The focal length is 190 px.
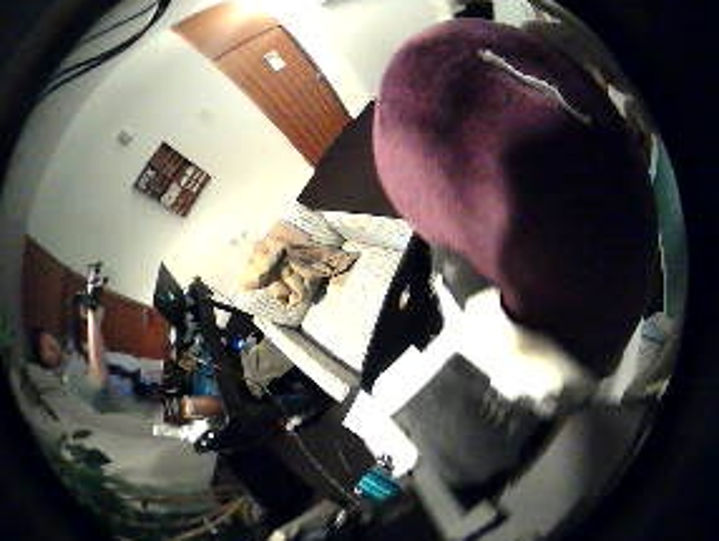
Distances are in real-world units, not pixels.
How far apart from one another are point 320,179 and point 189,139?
5.422 ft

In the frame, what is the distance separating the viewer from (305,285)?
916 millimetres

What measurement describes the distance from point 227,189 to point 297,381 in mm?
2053

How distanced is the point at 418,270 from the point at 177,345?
4.062ft

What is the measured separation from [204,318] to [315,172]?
2.408 m

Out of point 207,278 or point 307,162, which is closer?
point 207,278

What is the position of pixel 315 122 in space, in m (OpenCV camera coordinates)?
(-0.585, -2.162, 2.249)

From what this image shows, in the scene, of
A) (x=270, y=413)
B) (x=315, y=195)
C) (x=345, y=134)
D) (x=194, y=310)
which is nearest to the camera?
(x=270, y=413)

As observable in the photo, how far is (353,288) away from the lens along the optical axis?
0.961 metres

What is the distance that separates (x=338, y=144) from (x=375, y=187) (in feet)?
4.619

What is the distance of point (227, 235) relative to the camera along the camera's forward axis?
1881 mm

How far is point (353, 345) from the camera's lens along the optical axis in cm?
83.8

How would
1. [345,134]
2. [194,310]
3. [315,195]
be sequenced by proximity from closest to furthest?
1. [194,310]
2. [315,195]
3. [345,134]

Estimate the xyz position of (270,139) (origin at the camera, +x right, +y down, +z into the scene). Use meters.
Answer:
(-1.062, -1.628, 1.876)

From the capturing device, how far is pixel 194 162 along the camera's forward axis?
4.306 feet

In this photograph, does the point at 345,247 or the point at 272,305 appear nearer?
the point at 272,305

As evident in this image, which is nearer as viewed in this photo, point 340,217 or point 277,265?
point 277,265

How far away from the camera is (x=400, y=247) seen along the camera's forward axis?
34.05 inches

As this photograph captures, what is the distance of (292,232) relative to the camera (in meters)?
0.888

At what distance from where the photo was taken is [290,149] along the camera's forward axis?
2136mm

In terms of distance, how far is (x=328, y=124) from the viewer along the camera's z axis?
7.962ft

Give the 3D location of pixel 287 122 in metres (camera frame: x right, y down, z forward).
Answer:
(-0.883, -1.947, 1.947)

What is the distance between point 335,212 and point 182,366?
1207 mm
